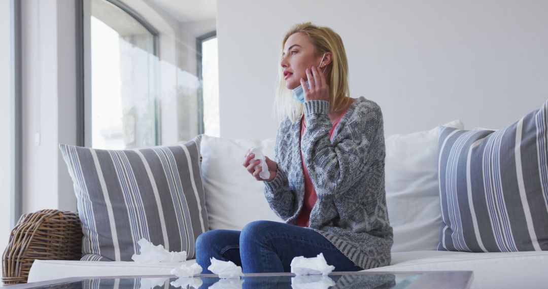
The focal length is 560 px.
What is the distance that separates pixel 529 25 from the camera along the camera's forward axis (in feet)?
7.67

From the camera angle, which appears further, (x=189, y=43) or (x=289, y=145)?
(x=189, y=43)

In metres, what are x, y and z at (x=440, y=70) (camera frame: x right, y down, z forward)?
(0.73, -0.32, 2.45)

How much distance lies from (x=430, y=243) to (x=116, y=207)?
3.58 feet

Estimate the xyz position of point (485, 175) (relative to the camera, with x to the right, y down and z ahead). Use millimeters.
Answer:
(649, 96, 1710)

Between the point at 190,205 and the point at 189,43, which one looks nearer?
the point at 190,205

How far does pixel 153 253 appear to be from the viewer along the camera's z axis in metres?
1.52

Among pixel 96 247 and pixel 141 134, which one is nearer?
pixel 96 247

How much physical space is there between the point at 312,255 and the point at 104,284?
56 centimetres

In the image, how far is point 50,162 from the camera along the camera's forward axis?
317 cm

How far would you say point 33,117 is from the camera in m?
3.21

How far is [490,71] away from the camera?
2.38 metres

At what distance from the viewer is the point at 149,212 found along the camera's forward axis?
196 centimetres

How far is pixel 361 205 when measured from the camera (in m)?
1.53

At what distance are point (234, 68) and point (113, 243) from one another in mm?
1174

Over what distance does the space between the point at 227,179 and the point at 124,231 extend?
455 mm

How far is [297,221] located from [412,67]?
1122 millimetres

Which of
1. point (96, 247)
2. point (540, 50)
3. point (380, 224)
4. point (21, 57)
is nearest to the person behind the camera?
point (380, 224)

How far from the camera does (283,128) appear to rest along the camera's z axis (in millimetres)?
1850

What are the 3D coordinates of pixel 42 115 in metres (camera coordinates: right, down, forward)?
(-1.33, -0.16, 3.21)

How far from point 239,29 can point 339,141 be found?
54.8 inches

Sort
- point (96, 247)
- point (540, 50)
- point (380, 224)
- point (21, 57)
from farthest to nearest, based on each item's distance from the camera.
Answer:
point (21, 57) → point (540, 50) → point (96, 247) → point (380, 224)

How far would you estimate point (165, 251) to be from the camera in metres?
1.52
